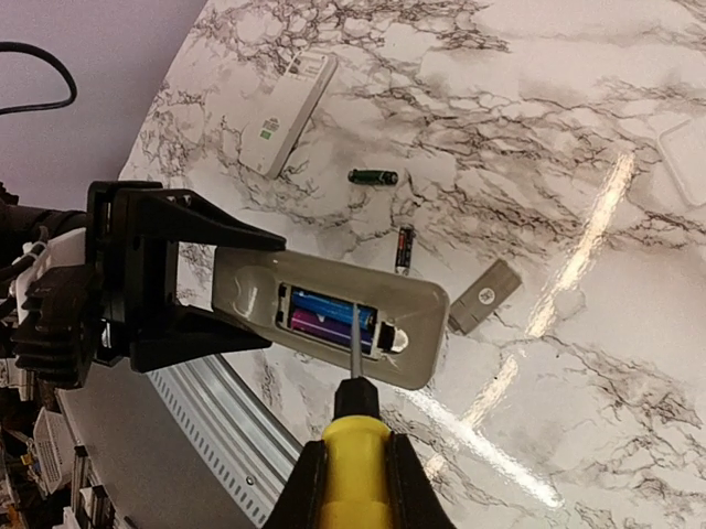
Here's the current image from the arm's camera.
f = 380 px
Give me the range from the camera to the surface at [628, 376]. Give it in m. The estimated depth of the surface at [628, 376] from the camera is 0.189m.
How far back from the lens is the surface at [430, 107]? Give it in m. Looking through the camera, the surface at [430, 107] is about 0.287m away.
How much farther than the surface at [616, 269] is the surface at [481, 228] from the camera? Give it in m. Measured from the camera, the surface at [481, 228] sits behind the surface at [616, 269] by 0.054m.
the camera and the surface at [421, 49] less than 0.1m apart? Answer yes or no. No.
Verify: the surface at [591, 96] has smaller depth from the camera than the surface at [350, 461]. Answer yes or no. No.
